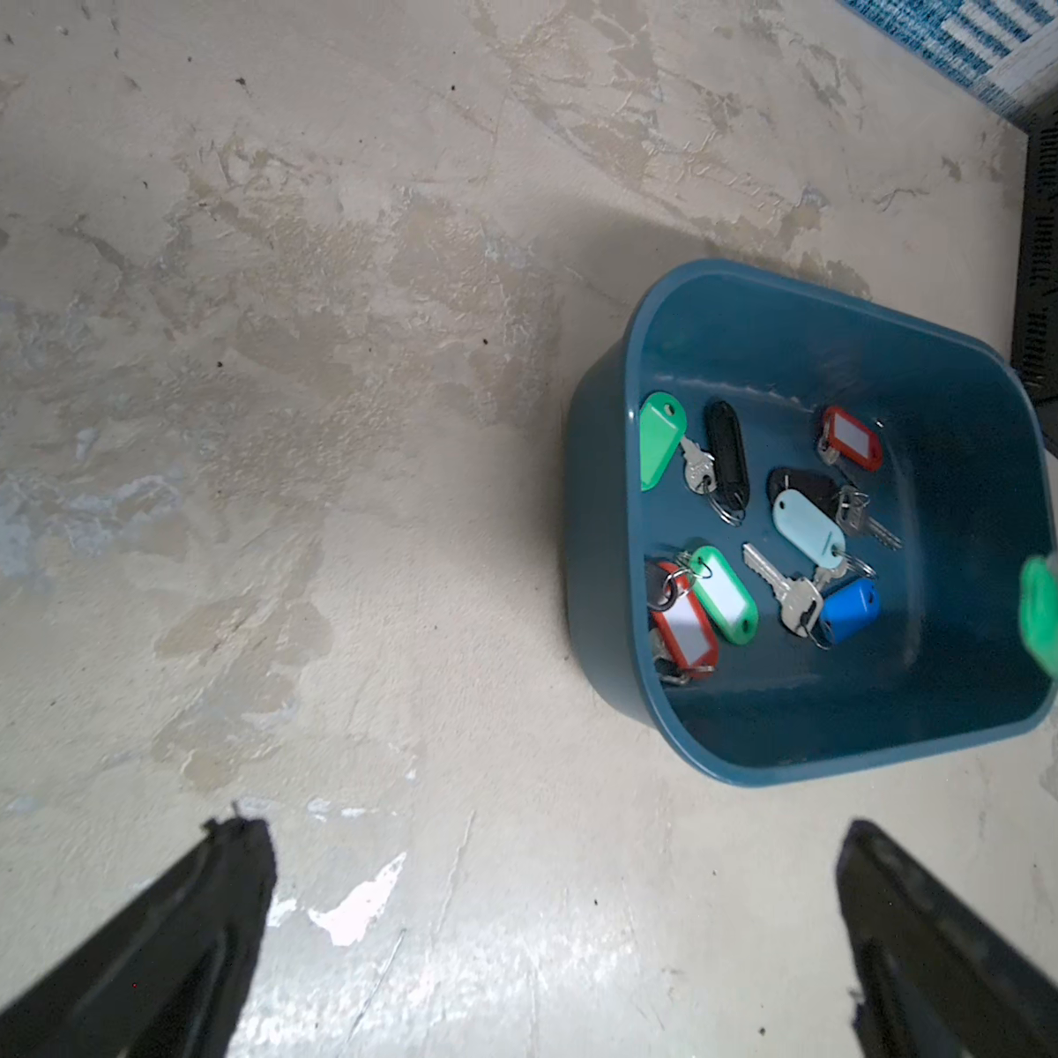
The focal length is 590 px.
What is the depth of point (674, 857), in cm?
24.3
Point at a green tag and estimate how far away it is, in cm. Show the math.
Location: (660, 413)
Edge pixels: (663, 392), (663, 473)
Apparent size = 473 - 392 = 81 px
True size ≈ 3.5 cm
Depth = focal length * true size / apparent size = 590 * 3.5 / 81 = 25.5 cm
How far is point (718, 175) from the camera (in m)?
0.30
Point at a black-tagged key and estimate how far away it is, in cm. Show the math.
Location: (731, 497)
Edge pixels: (721, 401), (733, 523)
Apparent size = sqrt((733 - 721)^2 + (523 - 401)^2) = 123 px
True size ≈ 5.4 cm
Depth = focal length * true size / apparent size = 590 * 5.4 / 123 = 25.9 cm
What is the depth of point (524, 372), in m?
0.24
